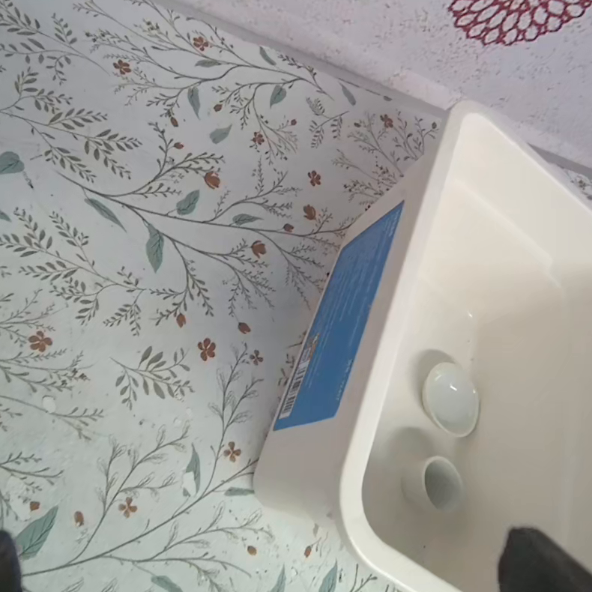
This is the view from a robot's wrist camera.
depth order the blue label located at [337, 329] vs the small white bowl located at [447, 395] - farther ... the small white bowl
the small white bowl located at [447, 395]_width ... 6.4 centimetres
